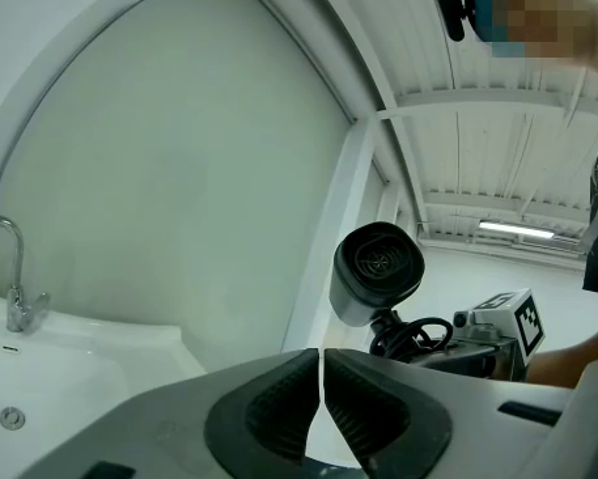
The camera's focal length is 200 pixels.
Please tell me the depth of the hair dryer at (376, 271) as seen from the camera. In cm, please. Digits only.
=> 14.1
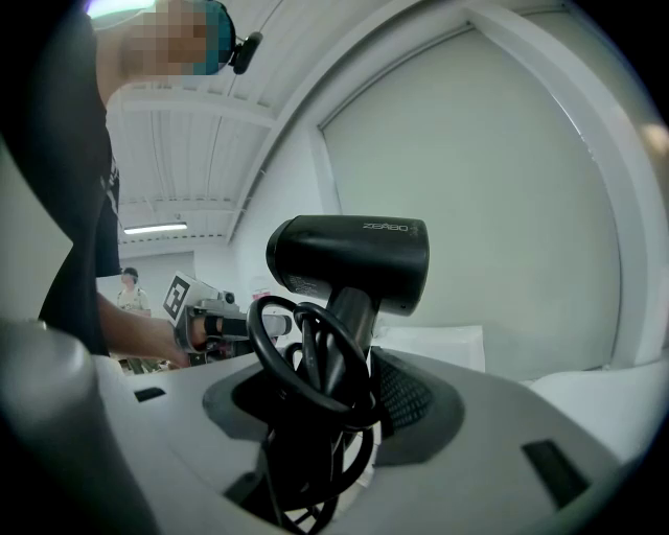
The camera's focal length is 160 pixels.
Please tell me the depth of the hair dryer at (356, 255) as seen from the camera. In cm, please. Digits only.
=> 10.2
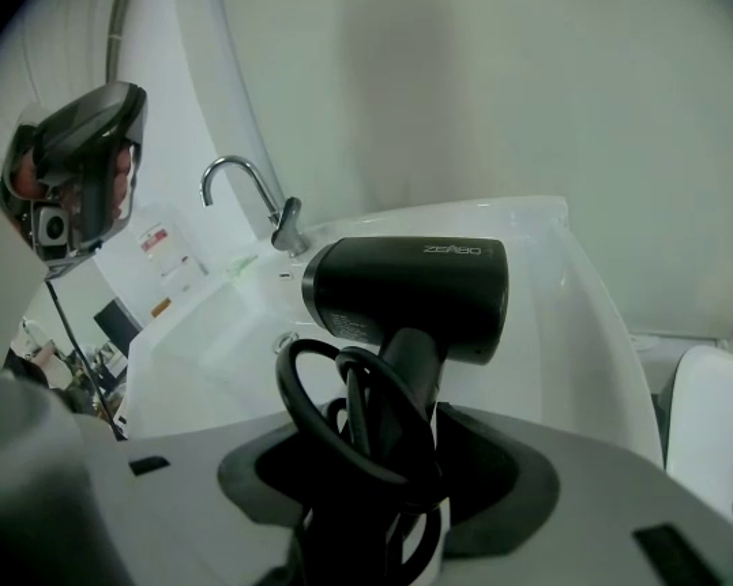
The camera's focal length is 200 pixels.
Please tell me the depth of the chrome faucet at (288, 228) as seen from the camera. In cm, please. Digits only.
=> 37.6
